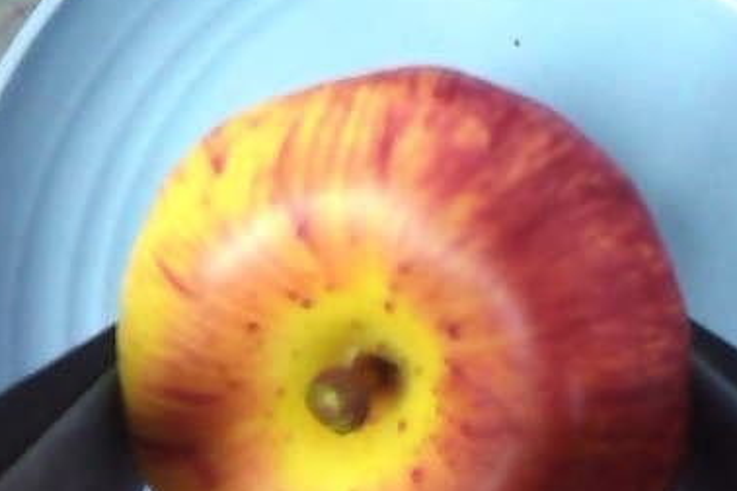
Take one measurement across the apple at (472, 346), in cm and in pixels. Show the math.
Actual size ≈ 6.2 cm
Edges: (119, 346), (687, 346)
Size in the image = 687 - 119 = 568 px
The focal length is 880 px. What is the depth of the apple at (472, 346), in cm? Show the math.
Depth = focal length · actual size / size in the image = 880 · 6.2 / 568 = 9.6 cm
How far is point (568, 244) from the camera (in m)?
0.089
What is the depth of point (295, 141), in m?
0.093
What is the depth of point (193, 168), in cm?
9.7
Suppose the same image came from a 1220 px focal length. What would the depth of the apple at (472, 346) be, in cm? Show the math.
Depth = focal length · actual size / size in the image = 1220 · 6.2 / 568 = 13.3 cm
